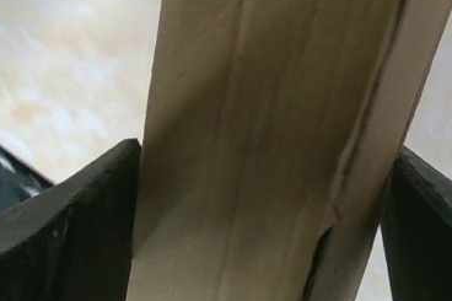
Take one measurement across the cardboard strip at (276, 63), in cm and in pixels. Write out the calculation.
Actual span ≈ 5.9 cm
Edge pixels: (157, 46), (422, 84)
Apparent span = √((422 − 157)² + (84 − 46)²) = 268 px
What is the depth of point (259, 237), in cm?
12.1
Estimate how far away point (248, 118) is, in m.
0.113
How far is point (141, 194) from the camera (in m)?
0.126
